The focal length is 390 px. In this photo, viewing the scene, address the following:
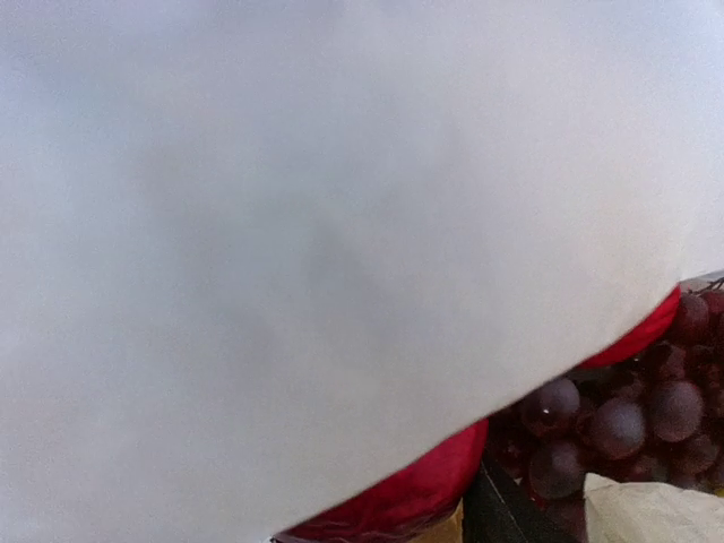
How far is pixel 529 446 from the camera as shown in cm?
11.0

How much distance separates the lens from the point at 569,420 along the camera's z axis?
10.3 cm

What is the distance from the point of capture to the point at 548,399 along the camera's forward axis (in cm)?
10.7

